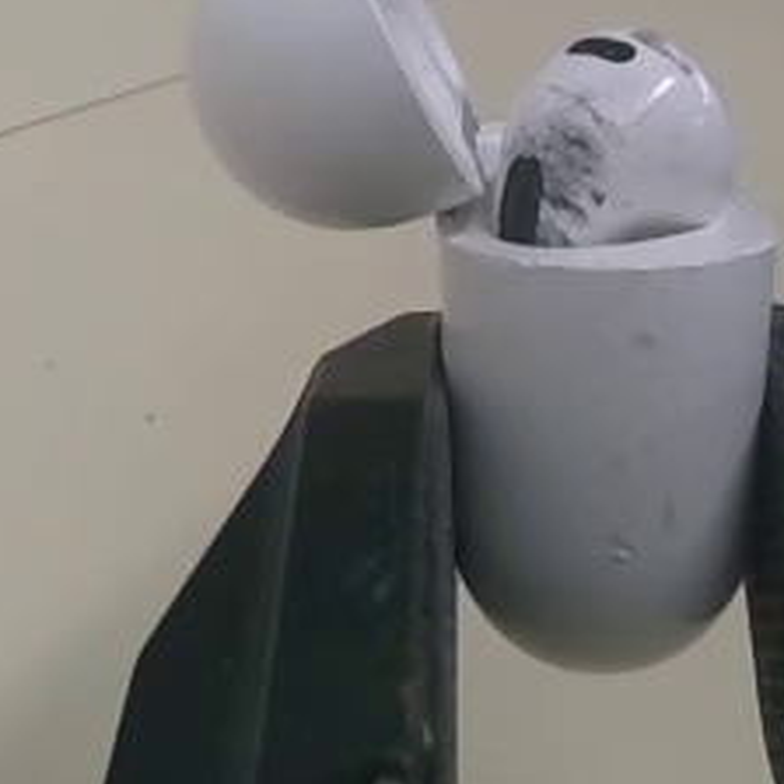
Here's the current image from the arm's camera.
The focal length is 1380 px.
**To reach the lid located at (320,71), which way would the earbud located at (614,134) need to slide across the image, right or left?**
left

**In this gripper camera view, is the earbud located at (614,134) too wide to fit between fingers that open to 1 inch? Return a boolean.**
false

